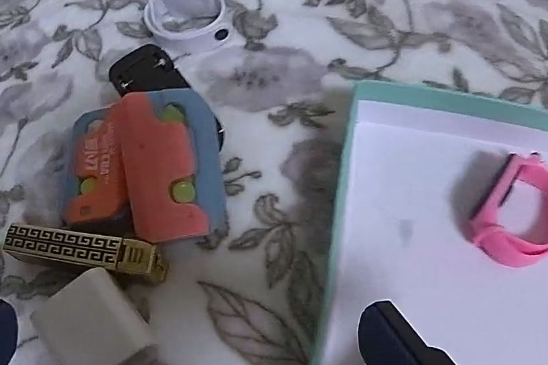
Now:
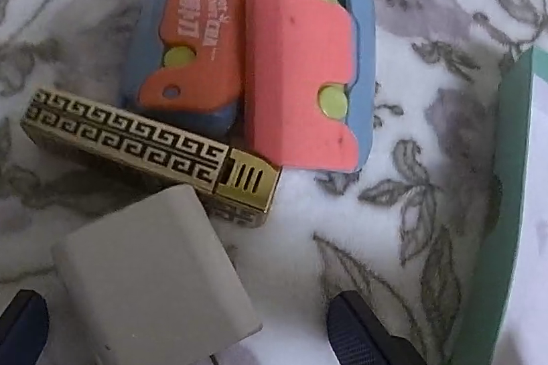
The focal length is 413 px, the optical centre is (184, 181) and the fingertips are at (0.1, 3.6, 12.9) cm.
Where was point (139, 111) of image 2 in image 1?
[69, 227]
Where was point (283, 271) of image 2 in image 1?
[181, 308]
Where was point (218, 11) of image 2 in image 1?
[108, 146]
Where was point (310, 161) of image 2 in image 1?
[172, 235]
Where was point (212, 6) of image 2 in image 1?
[104, 143]
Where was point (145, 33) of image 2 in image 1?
[67, 173]
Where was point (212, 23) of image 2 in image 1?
[104, 156]
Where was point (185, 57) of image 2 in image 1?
[92, 184]
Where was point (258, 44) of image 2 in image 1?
[126, 168]
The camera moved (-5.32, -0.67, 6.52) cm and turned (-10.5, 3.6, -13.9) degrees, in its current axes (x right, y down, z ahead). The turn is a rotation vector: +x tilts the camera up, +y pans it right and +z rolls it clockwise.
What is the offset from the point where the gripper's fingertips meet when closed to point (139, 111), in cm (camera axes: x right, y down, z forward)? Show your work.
In image 1: (69, 227)
Lens distortion: small
With the camera's turn undone = (69, 227) rotated by (10.5, -3.6, 13.9) degrees = (42, 119)
Parallax in x = 42 − 139 = -97 px
Pixels from centre = 42 − 184 = -142 px
Depth = (focal length × move right − pixels from centre × move ahead) ÷ parallax = (413 × (-5.32) − (-142) × 6.52) ÷ (-97) = (-2197.16 − (-925.84)) ÷ (-97) = -1271.32 ÷ (-97) = 13.1 cm
Right of the camera = (x − centre x) × depth ÷ focal length = (139 − 184) × 13.1 ÷ 413 = -1.4 cm
Down from the camera = (y − centre y) × depth ÷ focal length = (111 − 181) × 13.1 ÷ 413 = -2.2 cm
Offset = (right, down, depth) − fingertips = (-1.4, -2.2, 13.1) − (0.1, 3.6, 12.9) = (-1.5, -5.8, 0.2) cm
Between the fingers? no
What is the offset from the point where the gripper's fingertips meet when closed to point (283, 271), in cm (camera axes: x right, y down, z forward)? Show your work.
In image 1: (181, 308)
Lens distortion: small
With the camera's turn undone = (181, 308) rotated by (10.5, -3.6, 13.9) degrees = (135, 222)
Parallax in x = 135 − 283 = -148 px
Pixels from centre = 135 − 184 = -49 px
Depth = (focal length × move right − pixels from centre × move ahead) ÷ parallax = (413 × (-5.32) − (-49) × 6.52) ÷ (-148) = (-2197.16 − (-319.48)) ÷ (-148) = -1877.68 ÷ (-148) = 12.7 cm
Right of the camera ≈ 3.2 cm
Down from the camera ≈ 2.9 cm
Offset = (right, down, depth) − fingertips = (3.2, 2.9, 12.7) − (0.1, 3.6, 12.9) = (3.1, -0.7, -0.2) cm
Between the fingers? maybe
